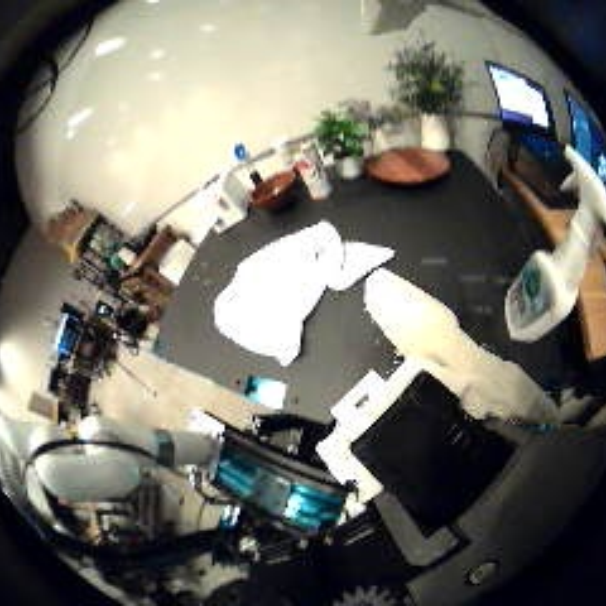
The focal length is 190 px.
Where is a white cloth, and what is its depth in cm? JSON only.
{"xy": [276, 286], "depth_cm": 44.9}
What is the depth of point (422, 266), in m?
0.334
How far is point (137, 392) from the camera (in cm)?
182.7
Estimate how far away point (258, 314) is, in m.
0.435
